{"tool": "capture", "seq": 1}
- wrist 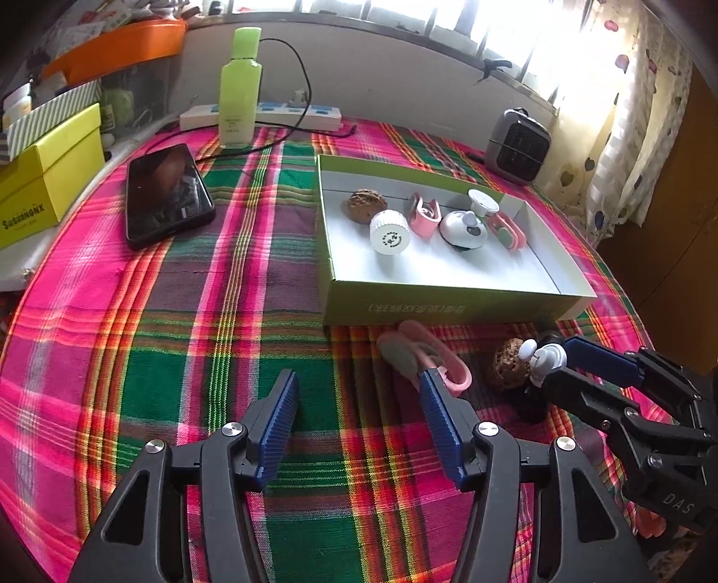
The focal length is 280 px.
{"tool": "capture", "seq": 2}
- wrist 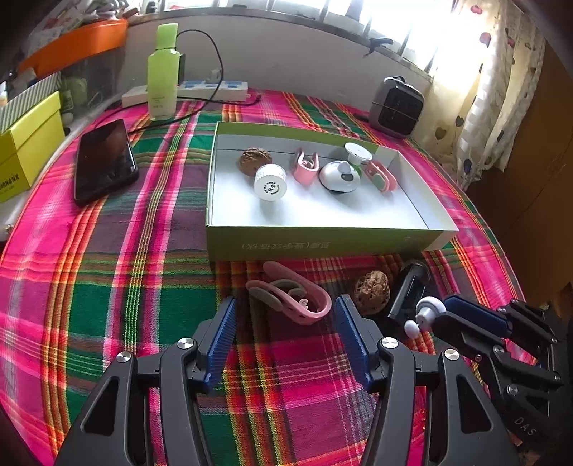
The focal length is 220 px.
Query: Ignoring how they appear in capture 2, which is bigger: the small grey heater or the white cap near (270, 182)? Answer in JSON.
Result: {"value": "small grey heater"}
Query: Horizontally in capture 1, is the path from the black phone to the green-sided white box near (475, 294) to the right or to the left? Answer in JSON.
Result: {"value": "right"}
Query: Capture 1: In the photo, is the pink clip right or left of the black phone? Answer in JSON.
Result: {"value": "right"}
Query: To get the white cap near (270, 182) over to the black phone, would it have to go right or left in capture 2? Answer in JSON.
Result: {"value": "left"}
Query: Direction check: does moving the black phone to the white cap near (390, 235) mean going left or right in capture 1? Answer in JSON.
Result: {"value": "right"}
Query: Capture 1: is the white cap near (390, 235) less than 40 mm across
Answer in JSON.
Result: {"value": true}
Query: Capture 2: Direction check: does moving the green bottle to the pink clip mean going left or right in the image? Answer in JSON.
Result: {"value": "right"}
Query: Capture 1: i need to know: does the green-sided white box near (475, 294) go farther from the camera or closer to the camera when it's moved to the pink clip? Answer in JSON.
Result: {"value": "farther"}
